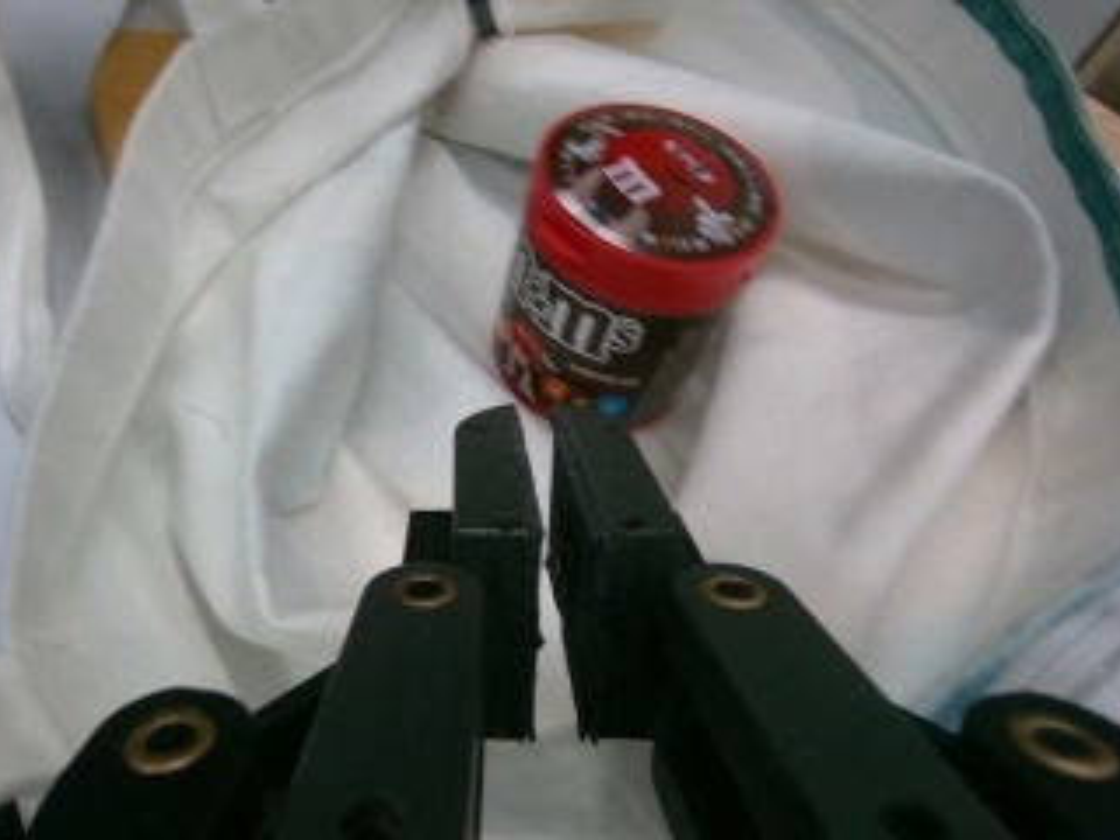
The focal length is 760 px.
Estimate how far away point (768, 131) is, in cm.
22.0
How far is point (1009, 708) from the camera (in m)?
0.06
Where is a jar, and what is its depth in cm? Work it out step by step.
Pixel: (631, 264)
Endpoints: (519, 240), (733, 294)
Size in pixels = sqrt((733 - 519)**2 + (294 - 240)**2) = 221 px
Real size ~ 5.6 cm
Depth = focal length * real size / size in pixels = 760 * 5.6 / 221 = 19.3 cm
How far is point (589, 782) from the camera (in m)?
0.18
